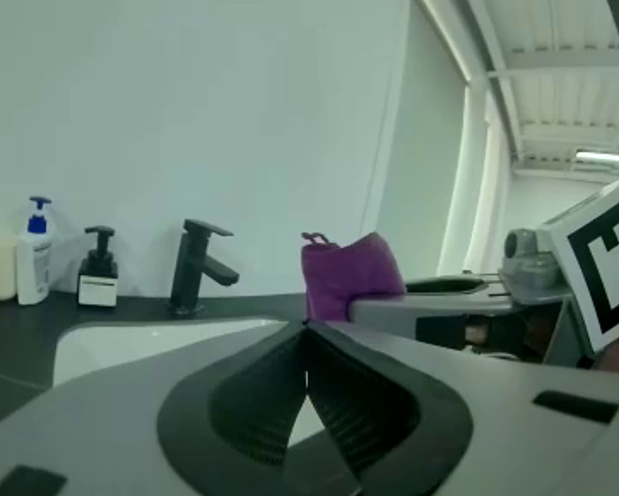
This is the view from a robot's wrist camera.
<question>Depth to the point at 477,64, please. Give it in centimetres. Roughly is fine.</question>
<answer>176 centimetres.</answer>
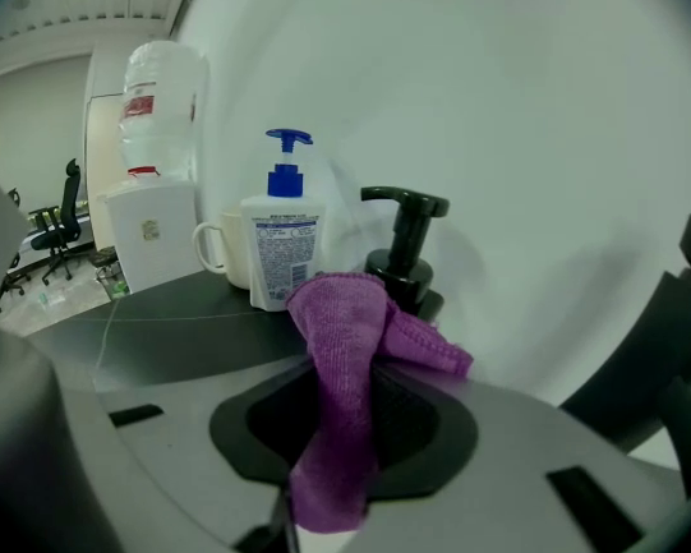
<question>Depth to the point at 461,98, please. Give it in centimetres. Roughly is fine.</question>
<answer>9 centimetres.</answer>
